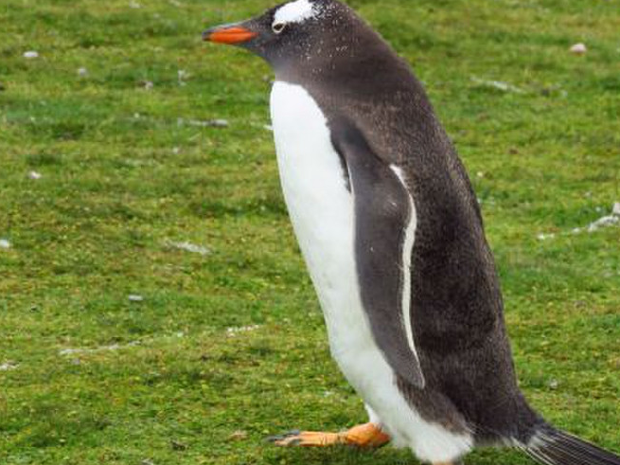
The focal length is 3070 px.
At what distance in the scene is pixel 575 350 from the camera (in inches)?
609

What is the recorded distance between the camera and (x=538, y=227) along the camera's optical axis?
20.4 metres

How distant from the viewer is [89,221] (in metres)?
19.0

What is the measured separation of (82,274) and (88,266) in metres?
0.19

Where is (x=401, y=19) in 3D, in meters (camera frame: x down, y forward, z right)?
(-2.07, 29.82, 0.89)

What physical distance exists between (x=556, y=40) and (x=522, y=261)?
11.8m

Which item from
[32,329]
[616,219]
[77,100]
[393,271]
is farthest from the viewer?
[77,100]

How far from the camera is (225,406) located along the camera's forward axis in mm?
13685

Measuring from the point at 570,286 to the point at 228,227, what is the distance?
2878 millimetres

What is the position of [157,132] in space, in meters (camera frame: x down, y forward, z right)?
(-0.77, 23.47, -1.17)

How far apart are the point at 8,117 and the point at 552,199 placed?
447cm

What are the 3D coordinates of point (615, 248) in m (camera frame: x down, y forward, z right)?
(0.10, 19.28, 1.92)

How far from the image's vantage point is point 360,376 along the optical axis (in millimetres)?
11943

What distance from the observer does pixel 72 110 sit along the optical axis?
24.0 m

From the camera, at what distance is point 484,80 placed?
2735 centimetres

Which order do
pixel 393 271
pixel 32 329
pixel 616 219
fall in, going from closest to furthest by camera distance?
pixel 393 271 → pixel 32 329 → pixel 616 219

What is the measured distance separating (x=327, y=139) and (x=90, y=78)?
14267mm

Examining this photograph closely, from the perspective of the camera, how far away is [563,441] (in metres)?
12.0

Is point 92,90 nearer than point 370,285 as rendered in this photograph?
No

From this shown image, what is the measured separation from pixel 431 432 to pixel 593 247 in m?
7.70

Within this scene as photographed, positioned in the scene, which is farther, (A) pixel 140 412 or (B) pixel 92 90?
(B) pixel 92 90

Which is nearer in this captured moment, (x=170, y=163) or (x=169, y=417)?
(x=169, y=417)

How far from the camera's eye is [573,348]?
1554 centimetres
